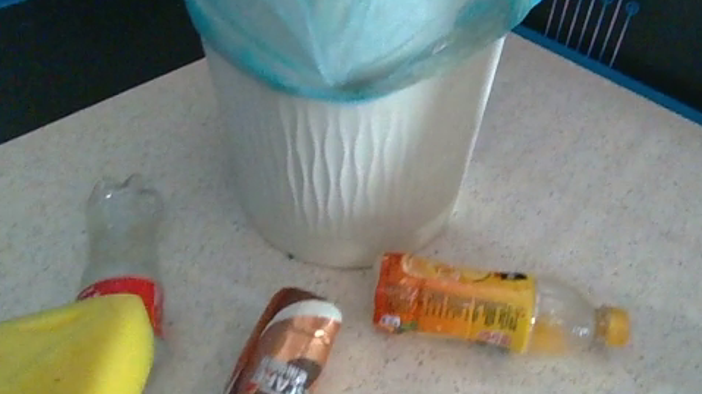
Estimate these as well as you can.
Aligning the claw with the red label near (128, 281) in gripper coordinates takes 22 centimetres left and 22 centimetres down.
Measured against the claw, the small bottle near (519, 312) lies right.
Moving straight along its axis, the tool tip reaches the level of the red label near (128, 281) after 24 centimetres.
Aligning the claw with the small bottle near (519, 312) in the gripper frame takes 7 centimetres right and 25 centimetres down.
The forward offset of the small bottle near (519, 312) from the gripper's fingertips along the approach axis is 25 centimetres.
